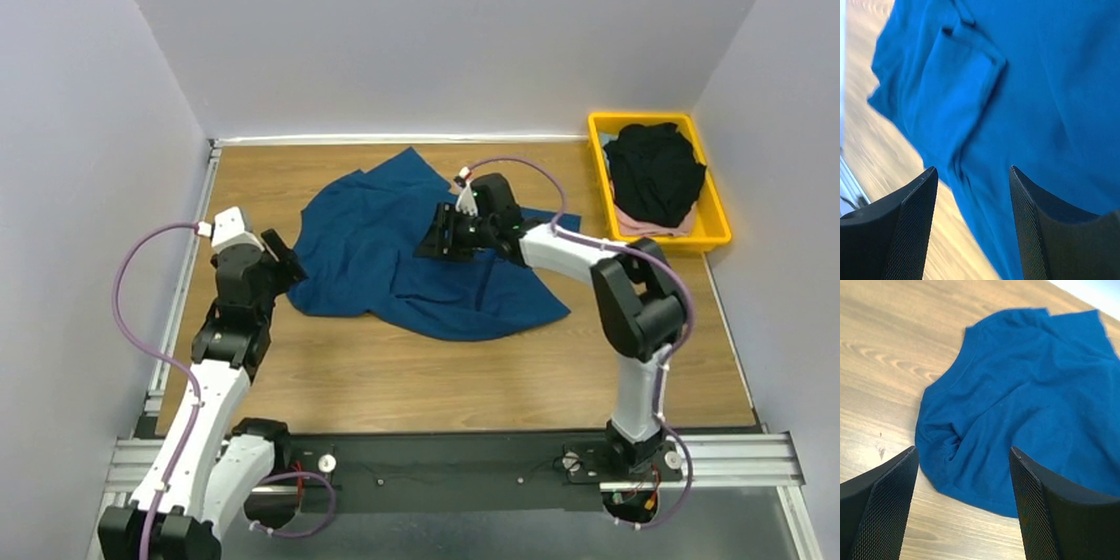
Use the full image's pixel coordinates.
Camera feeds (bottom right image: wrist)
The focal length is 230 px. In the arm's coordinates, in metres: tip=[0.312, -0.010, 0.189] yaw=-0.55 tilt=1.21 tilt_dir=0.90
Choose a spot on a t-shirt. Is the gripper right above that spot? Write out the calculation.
T-shirt: at (1035, 396)
Where the gripper would land: (929, 475)
Gap right in the image ≈ 0.168 m
Gap up in the image ≈ 0.132 m
Image right, in the arm's axes = (cos(yaw), sin(yaw)) = (cos(-0.55), sin(-0.55)) = (0.853, -0.523)
Image up, in the arm's axes = (-sin(yaw), cos(yaw)) = (0.523, 0.853)
Move = gap right × image right + gap up × image up = 0.168 × (0.853, -0.523) + 0.132 × (0.523, 0.853) = (0.212, 0.025) m
Target = tip + move = (0.312, -0.010) + (0.212, 0.025) = (0.524, 0.015) m
Distance to move = √(0.212² + 0.025²) = 0.213 m
Lined up (within 0.02 m)? 0.213 ≥ 0.02, so no
